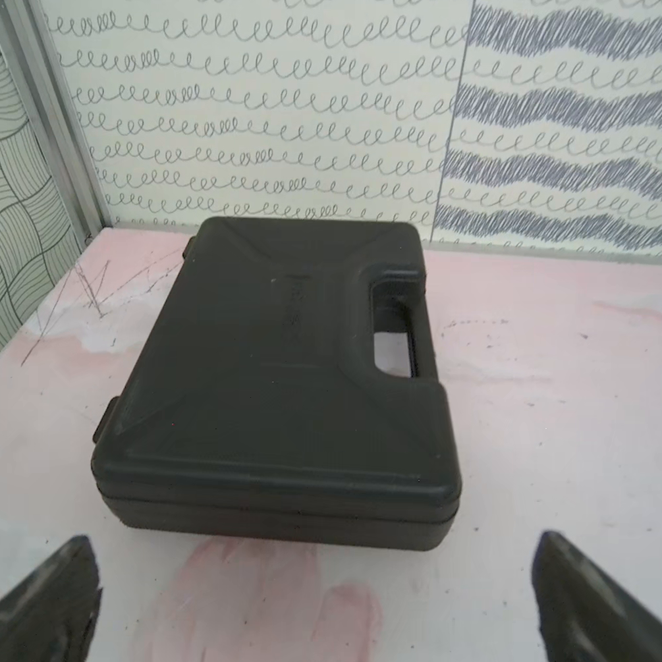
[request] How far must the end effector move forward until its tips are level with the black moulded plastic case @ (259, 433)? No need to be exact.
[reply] 11 centimeters.
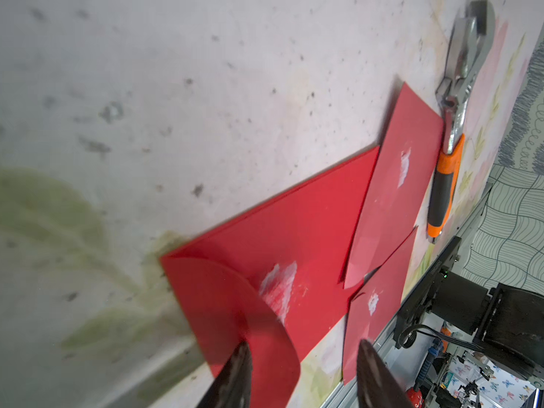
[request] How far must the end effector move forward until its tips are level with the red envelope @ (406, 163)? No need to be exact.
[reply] 10 centimeters.
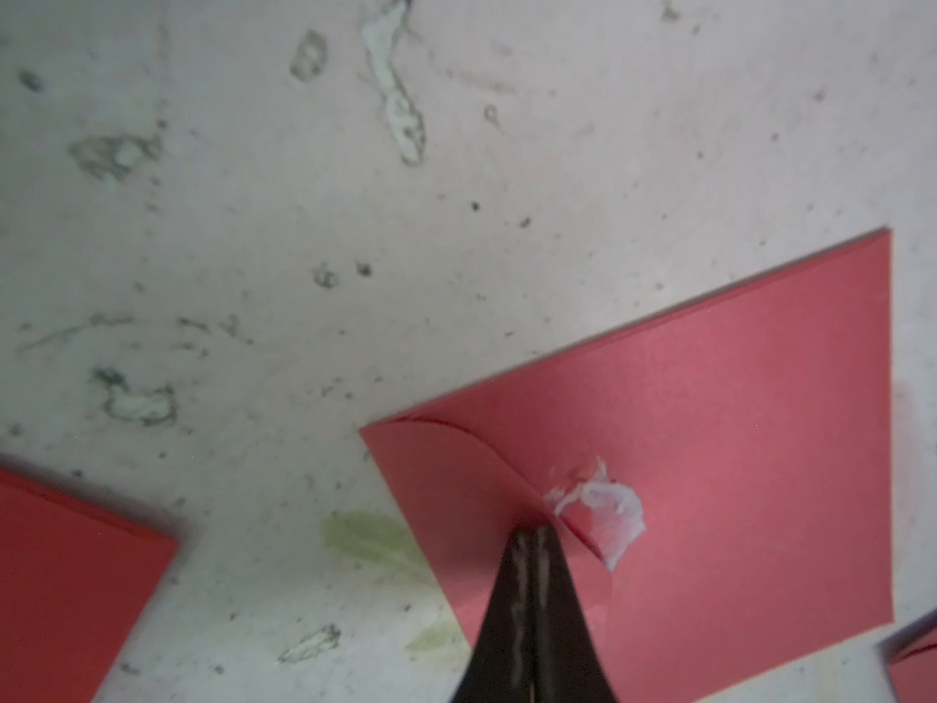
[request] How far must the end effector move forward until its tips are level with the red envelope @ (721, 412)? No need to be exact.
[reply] 1 centimeter.
